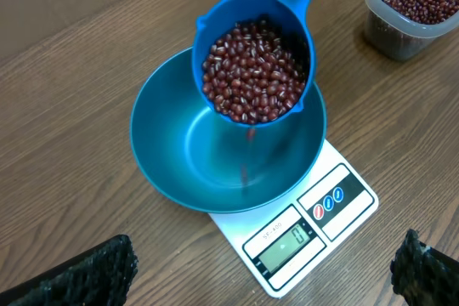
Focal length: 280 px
What would the display located at <284, 247> measure tip to tip? A rough figure will do. Don't use digits.
Five centimetres
Judging by the image, how wide do you think the display located at <284, 247> is? A rough figure will do. Don't use digits.
Two centimetres
